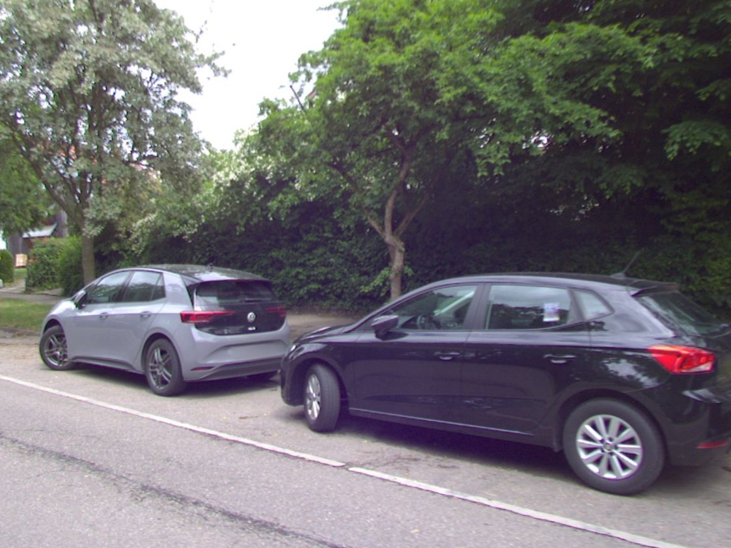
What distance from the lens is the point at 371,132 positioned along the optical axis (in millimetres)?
8942

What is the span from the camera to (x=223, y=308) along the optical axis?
297 inches

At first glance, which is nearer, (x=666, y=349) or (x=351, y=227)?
(x=666, y=349)

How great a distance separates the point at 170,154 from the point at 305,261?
152 inches

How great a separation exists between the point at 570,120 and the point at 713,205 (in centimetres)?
317

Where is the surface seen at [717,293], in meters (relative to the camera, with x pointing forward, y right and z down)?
(10.92, 5.56, 0.29)

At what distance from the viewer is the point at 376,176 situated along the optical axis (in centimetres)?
1402

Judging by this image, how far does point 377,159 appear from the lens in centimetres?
1217

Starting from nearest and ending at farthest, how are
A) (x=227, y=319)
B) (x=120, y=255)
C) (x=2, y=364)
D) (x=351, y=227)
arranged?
(x=227, y=319) < (x=2, y=364) < (x=351, y=227) < (x=120, y=255)

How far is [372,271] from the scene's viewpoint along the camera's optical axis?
54.8 feet

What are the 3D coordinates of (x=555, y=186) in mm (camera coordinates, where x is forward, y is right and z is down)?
(10941, 3082, -1400)

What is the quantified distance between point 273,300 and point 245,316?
2.01 ft

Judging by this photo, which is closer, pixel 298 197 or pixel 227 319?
pixel 227 319

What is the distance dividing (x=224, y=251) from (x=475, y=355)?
12956 millimetres

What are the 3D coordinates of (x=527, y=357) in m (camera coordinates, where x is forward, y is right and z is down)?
(4.79, 1.14, 0.58)

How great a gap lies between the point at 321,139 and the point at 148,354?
4430mm

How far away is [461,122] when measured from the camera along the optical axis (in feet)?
29.8

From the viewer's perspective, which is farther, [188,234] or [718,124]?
[188,234]

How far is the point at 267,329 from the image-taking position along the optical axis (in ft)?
25.9

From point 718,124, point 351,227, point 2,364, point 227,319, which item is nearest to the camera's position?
point 227,319

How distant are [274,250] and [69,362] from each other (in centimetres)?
704

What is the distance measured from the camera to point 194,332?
7.29 meters

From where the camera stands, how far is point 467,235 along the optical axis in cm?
1335
